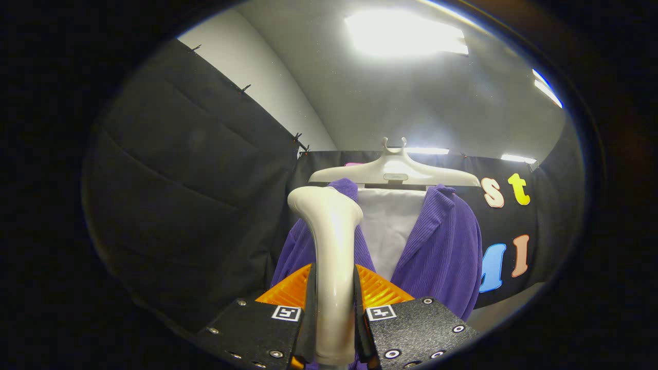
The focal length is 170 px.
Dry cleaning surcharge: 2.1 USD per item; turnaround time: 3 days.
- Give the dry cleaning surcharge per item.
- 2.1 USD per item
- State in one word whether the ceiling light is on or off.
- on
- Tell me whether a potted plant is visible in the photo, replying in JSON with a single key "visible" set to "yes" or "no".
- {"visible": "no"}
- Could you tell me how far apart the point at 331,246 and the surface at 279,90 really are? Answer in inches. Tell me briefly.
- Somewhere around 79.4 inches.
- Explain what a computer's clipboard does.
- It temporarily holds copied or cut data so that it can be pasted elsewhere.
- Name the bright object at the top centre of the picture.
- a ceiling light
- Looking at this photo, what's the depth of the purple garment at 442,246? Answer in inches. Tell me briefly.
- 7.7 inches, roughly.
